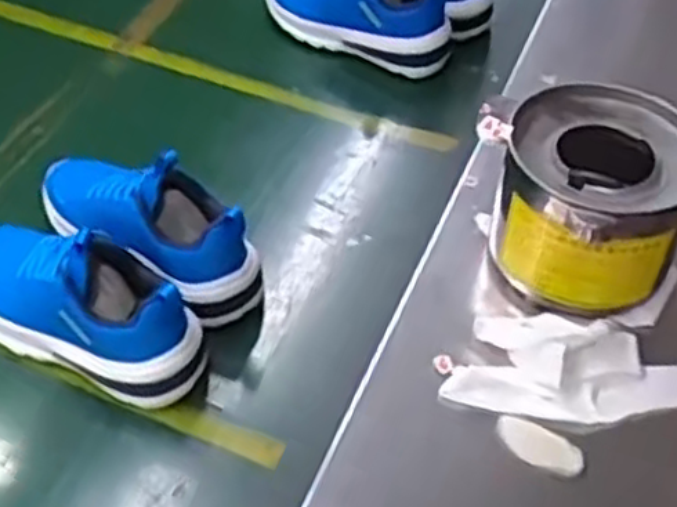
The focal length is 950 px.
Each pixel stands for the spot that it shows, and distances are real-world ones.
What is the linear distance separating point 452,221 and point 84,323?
29.3 cm

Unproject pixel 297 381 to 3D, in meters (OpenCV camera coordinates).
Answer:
(-0.031, 0.098, 0.732)

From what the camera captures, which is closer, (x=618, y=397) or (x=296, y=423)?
(x=618, y=397)

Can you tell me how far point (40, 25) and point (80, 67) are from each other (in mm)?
54

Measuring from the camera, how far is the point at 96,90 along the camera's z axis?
0.950 metres

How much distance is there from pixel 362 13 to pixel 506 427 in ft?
1.445

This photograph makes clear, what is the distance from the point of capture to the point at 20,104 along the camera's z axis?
987 mm

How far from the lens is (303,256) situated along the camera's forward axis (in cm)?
76.2

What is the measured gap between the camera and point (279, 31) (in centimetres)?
95.2

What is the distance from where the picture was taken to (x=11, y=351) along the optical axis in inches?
27.01

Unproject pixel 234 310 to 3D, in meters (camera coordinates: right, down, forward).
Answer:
(-0.077, 0.042, 0.700)

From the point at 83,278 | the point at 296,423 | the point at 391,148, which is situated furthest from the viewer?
the point at 391,148

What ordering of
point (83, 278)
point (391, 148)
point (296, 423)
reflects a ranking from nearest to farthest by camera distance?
point (83, 278) < point (296, 423) < point (391, 148)

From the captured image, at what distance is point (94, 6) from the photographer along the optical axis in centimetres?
138.9

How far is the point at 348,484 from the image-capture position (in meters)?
0.603

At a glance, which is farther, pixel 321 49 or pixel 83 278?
pixel 321 49

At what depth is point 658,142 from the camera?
2.256ft

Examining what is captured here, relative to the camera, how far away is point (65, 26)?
36.33 inches

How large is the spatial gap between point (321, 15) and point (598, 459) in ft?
1.635

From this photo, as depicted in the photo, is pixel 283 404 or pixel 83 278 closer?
pixel 83 278

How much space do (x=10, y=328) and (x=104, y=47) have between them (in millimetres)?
348

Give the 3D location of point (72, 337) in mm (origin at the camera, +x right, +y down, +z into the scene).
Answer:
(-181, 57, 650)

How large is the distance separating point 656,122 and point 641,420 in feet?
0.715
